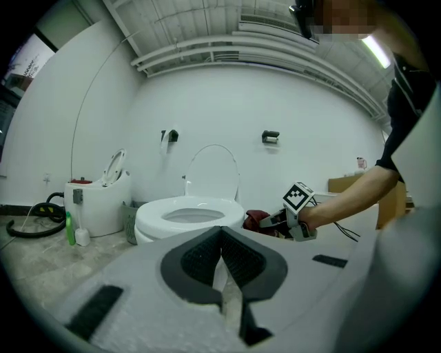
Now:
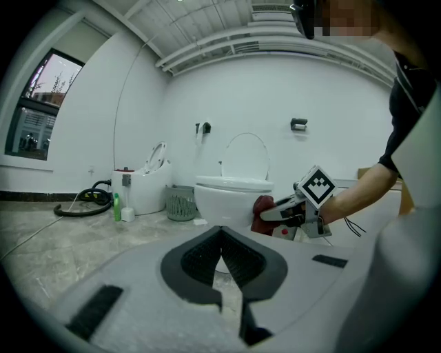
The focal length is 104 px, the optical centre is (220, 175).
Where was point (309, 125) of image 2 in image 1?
[280, 138]
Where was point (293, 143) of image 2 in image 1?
[264, 157]
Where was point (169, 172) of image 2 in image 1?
[127, 186]
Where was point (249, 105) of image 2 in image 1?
[221, 115]
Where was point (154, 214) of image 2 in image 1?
[112, 235]
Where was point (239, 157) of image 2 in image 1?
[205, 172]
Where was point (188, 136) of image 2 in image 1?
[152, 144]
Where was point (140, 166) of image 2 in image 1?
[97, 177]
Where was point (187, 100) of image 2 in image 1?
[156, 104]
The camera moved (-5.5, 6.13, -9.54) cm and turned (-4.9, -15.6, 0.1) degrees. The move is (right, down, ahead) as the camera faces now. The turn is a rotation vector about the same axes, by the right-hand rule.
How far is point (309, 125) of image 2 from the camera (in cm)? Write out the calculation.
Same point in image 1: (280, 138)
Lens distortion: too large to triangulate
Depth ≈ 89.5 cm
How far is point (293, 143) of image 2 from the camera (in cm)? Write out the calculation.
Same point in image 1: (264, 157)
Lens distortion: too large to triangulate
Depth ≈ 95.9 cm
